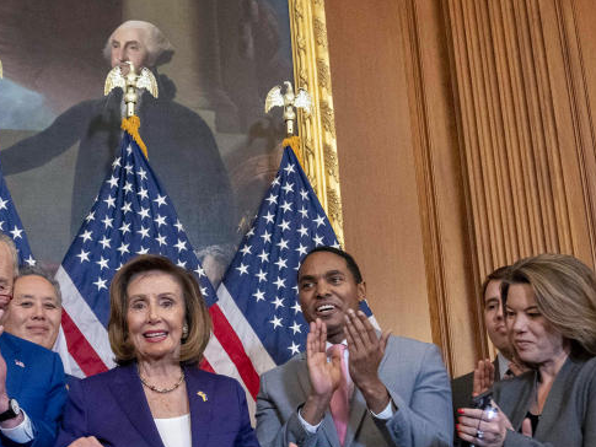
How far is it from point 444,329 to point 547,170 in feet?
2.97

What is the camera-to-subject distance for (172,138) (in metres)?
5.29

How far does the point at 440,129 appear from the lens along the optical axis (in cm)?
567

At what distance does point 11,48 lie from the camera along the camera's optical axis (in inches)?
206

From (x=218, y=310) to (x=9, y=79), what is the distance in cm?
138

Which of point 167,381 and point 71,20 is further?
point 71,20

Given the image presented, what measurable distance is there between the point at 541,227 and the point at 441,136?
610 millimetres

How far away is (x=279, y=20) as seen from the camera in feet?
18.5

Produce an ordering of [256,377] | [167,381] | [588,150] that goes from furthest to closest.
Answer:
[588,150]
[256,377]
[167,381]

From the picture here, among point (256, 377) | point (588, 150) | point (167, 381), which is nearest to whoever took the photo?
point (167, 381)

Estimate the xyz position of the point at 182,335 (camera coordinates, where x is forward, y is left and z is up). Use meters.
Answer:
(3.14, 0.31, -0.30)

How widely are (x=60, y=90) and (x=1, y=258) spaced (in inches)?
98.8

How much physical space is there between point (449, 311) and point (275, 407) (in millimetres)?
2036

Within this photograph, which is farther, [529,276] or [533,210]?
[533,210]

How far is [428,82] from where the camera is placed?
226 inches

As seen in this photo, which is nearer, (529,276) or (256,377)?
(529,276)

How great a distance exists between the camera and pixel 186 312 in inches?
124

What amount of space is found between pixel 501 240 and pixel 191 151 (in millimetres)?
1420

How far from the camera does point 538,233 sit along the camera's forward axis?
216 inches

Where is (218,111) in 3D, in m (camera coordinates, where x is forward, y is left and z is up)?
(5.39, 0.36, 0.50)

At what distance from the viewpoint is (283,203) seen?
5.18 metres

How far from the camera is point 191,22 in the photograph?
5508mm

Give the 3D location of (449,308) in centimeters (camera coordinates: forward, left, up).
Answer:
(532, -65, -38)
